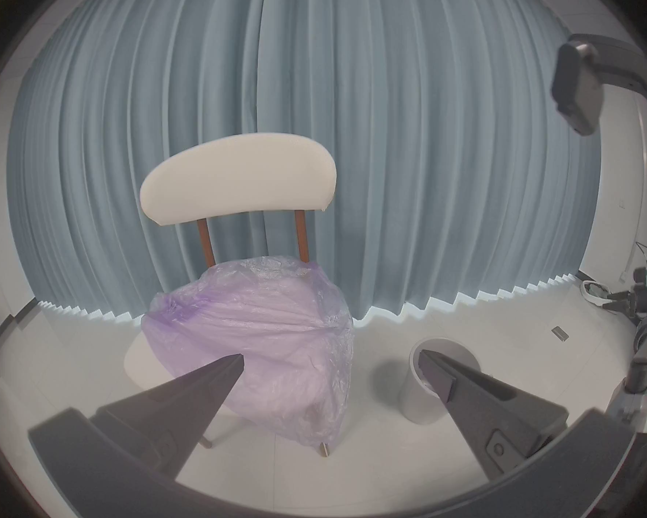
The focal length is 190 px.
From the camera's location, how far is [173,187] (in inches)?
15.44

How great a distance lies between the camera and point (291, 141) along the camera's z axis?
14.30 inches

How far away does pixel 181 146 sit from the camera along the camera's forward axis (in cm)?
58.8

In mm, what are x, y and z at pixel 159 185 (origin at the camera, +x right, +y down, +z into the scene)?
(-424, -190, 376)

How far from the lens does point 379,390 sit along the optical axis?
589mm

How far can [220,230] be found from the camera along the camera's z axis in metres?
0.675

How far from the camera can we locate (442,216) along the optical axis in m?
0.711

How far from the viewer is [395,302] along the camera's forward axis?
0.900 metres

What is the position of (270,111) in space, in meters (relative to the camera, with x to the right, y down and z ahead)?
(-0.184, -0.507, 0.537)

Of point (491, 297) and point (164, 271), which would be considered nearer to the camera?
point (164, 271)

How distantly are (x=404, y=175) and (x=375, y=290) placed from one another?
1.859 ft

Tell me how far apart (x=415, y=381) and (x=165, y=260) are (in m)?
1.127

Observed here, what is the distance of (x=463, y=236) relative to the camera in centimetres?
77.3

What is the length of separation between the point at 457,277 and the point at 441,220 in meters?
0.360

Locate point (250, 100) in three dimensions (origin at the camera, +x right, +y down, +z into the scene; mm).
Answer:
(-269, -581, 542)

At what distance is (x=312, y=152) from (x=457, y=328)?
3.249 feet

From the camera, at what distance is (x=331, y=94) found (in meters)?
0.536

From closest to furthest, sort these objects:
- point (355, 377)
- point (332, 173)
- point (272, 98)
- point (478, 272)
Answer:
point (332, 173) → point (272, 98) → point (355, 377) → point (478, 272)

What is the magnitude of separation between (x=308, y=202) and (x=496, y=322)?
1.131 m

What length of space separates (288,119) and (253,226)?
0.405 m

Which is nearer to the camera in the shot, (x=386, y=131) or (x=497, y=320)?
(x=386, y=131)

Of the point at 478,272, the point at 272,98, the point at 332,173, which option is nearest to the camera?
the point at 332,173

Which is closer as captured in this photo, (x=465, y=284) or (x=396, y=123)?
(x=396, y=123)
